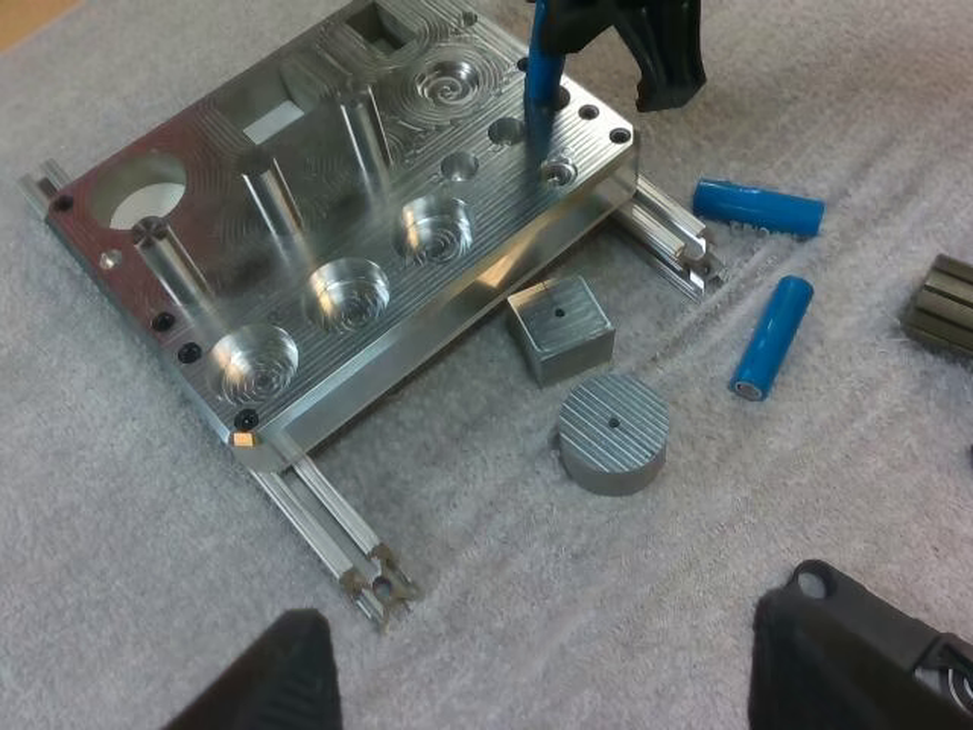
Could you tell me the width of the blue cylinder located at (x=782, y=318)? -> 1.7 cm
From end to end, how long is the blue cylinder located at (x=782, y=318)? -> 6.6 cm
